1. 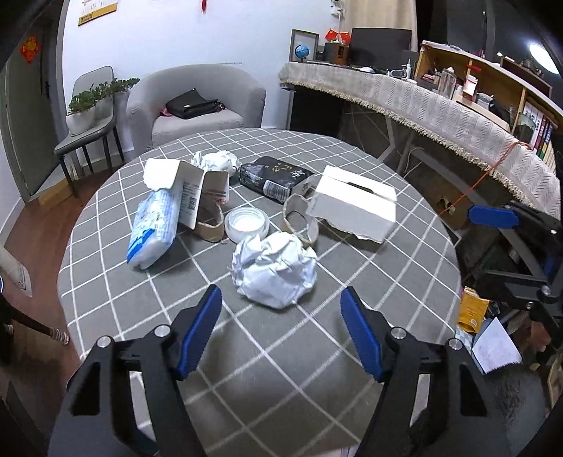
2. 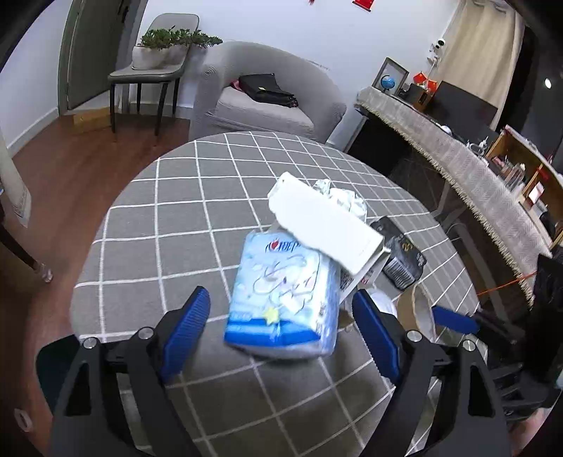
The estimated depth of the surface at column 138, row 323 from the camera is 3.7 in.
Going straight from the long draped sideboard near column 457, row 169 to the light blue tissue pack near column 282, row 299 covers 39.1 in.
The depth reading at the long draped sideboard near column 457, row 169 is 26.0 in.
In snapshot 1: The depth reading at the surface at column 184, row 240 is 7.1 in.
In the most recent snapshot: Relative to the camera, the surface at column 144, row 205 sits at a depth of 5.7 in.
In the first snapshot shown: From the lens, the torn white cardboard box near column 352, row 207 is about 6.7 in away.
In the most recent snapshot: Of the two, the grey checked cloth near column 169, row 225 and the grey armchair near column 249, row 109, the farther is the grey armchair.
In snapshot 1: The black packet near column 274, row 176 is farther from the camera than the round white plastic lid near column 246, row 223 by 1.7 in.
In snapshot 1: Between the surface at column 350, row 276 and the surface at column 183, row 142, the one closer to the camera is the surface at column 350, row 276.
